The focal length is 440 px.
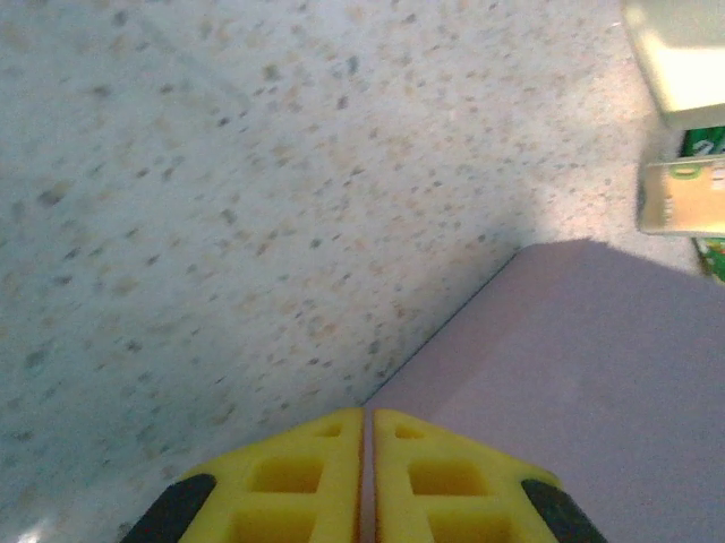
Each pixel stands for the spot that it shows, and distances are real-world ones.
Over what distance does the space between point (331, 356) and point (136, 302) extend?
55 millimetres

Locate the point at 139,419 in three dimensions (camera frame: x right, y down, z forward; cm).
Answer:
(-5.0, 3.3, 9.7)

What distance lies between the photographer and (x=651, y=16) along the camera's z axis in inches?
8.76

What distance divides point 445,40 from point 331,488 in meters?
0.14

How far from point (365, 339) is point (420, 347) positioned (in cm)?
2.6

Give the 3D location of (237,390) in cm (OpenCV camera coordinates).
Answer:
(-3.2, 3.0, 11.1)

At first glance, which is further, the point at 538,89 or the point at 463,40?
the point at 538,89

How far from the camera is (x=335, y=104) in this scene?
123 mm

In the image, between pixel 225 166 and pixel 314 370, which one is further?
pixel 314 370

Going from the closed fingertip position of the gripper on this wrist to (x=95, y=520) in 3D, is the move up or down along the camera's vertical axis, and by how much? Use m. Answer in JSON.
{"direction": "down", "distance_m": 0.019}

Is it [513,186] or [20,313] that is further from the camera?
[513,186]

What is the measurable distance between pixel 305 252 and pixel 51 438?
6.9 cm

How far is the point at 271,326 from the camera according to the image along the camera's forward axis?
0.381 ft

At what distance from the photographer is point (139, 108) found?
93mm

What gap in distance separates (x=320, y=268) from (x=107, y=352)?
0.182ft

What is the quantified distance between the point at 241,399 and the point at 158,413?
20 millimetres

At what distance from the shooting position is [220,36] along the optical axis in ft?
0.34

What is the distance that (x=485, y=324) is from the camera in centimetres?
14.3

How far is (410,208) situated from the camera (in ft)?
0.47

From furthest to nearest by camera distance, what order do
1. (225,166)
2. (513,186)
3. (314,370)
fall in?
(513,186), (314,370), (225,166)

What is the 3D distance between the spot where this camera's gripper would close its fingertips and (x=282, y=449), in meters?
0.03

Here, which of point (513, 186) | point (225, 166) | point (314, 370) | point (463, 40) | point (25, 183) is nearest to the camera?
point (25, 183)

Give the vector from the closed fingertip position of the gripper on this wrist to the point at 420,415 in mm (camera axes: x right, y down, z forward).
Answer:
(14, 4, 22)

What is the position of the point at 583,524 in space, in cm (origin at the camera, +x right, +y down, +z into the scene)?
(2.7, 3.1, 5.3)

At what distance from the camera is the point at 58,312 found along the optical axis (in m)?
0.09

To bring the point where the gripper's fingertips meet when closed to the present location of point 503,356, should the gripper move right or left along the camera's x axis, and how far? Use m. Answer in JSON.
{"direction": "right", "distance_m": 0.039}

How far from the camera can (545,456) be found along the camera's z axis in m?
0.10
